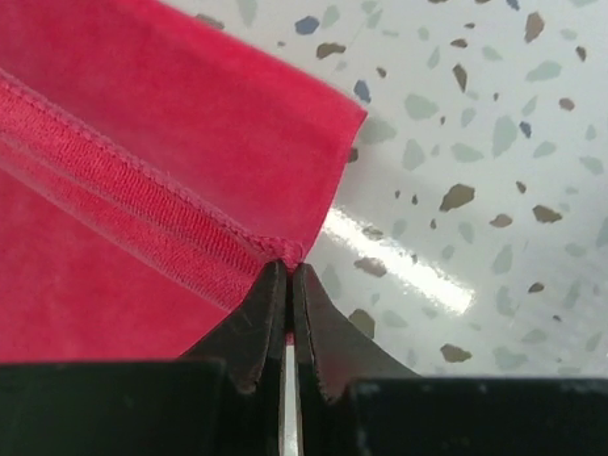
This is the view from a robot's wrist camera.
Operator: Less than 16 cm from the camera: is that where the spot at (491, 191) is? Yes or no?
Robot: No.
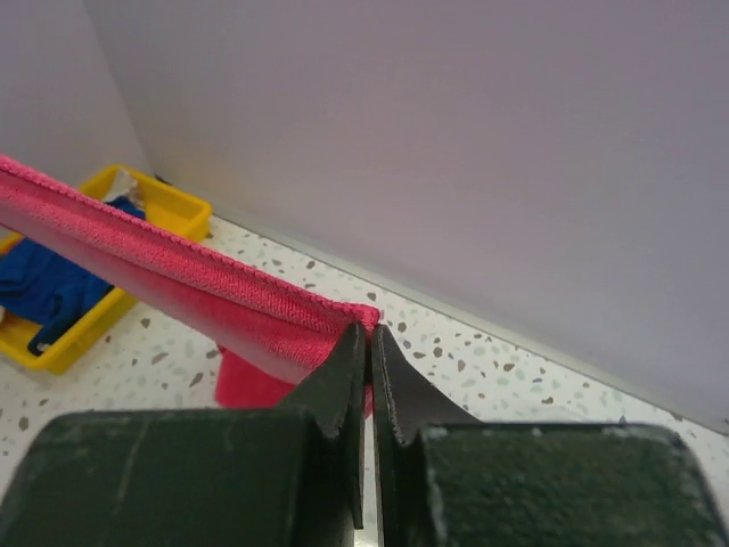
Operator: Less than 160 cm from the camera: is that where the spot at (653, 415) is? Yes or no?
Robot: Yes.
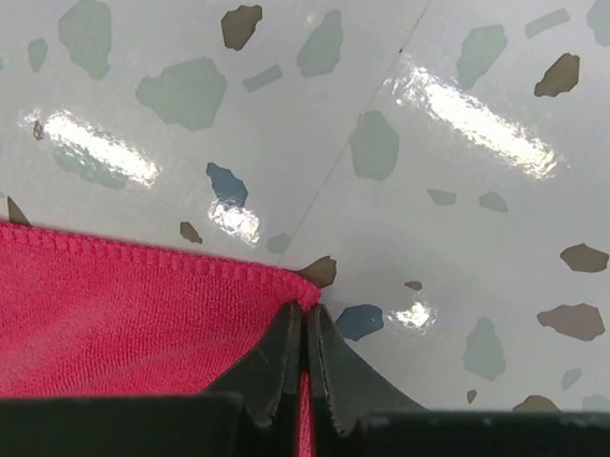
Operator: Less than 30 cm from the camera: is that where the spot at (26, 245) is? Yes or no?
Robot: Yes.
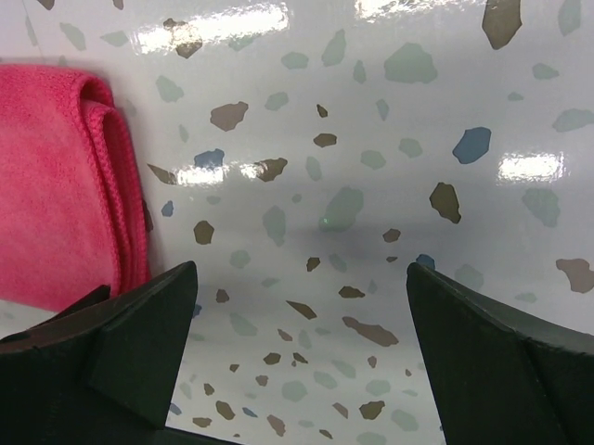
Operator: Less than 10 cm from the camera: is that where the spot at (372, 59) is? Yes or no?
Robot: No.
